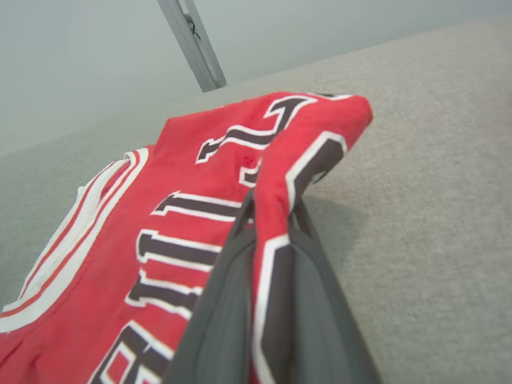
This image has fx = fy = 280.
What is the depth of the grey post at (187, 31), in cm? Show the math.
Actual size ≈ 6.5 cm
Edge pixels: (176, 37), (202, 24)
Size in the image = sqrt((202 - 176)^2 + (37 - 24)^2) = 29 px
Distance from the camera = focal length * actual size / size in the image = 280 * 6.5 / 29 = 62.8 cm
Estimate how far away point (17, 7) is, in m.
0.561
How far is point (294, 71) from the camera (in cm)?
34.9
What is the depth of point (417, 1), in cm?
55.8
